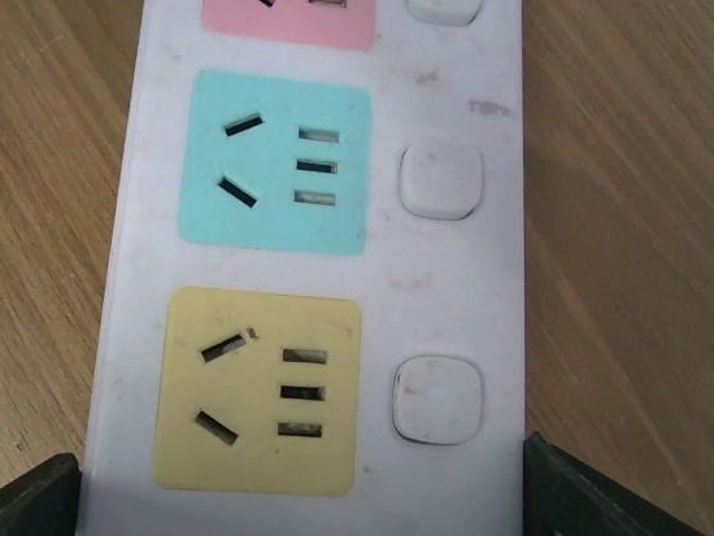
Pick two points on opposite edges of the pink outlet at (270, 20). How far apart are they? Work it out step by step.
Physical span ~ 3.4 cm
Endpoints: (203, 20), (375, 20)
Apparent span = 375 - 203 = 172 px
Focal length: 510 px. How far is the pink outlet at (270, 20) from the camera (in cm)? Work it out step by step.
Depth = focal length * physical span / apparent span = 510 * 3.4 / 172 = 10.1 cm
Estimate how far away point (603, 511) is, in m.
0.069
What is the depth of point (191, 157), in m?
0.092
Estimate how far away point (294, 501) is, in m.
0.084
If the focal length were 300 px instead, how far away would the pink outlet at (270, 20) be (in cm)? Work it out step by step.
Depth = focal length * physical span / apparent span = 300 * 3.4 / 172 = 5.9 cm
